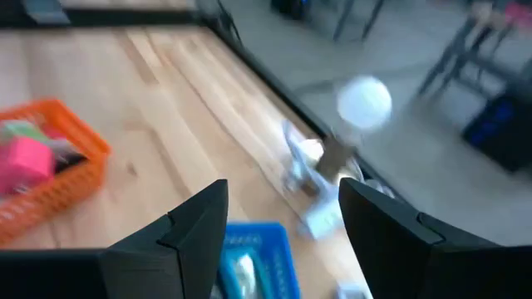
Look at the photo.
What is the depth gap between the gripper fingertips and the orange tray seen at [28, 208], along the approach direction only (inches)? 3.6 inches
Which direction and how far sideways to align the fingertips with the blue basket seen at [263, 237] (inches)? Left 0.5 inches
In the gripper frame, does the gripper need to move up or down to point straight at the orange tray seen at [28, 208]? Down
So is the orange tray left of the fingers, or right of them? Left
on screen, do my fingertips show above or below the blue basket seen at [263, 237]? Above
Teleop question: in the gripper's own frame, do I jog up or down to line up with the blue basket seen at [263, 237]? Down
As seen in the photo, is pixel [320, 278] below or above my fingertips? Below
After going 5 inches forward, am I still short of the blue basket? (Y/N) N
